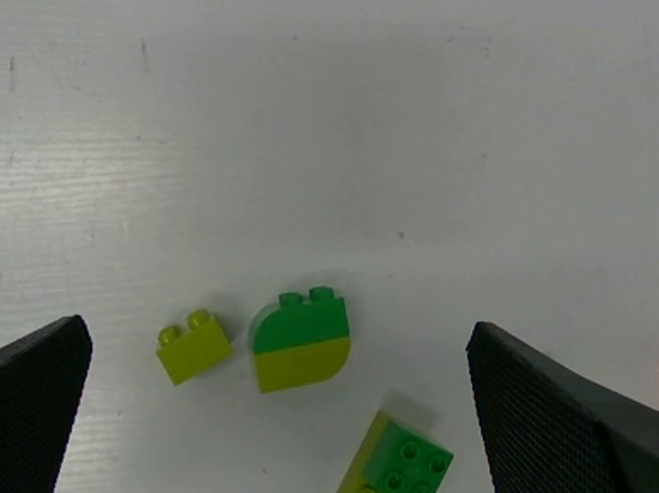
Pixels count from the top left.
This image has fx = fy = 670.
Query: Reading the photo row by row from the top, which of the dark green lego at (409, 464) or the yellow-green lego at (189, 353) would you reach first?
Result: the yellow-green lego
Query: If the yellow-green lego at (189, 353) were nudged slightly leftward in the image, would it get farther sideways from the dark green lego at (409, 464)?
Result: yes
Query: Which of the gripper's sides, left or right, faces away from the dark green lego at (409, 464) from the wrist camera's view?
Result: left
Query: Someone sees this photo reflected in a mirror. Which half, left or right, should they look at to find the yellow-green lego at (189, 353)?
Result: right
Query: Were the photo printed and hung upside down on a wall, which of the dark green lego at (409, 464) or the yellow-green lego at (189, 353) would be seen nearer the floor?
Result: the yellow-green lego
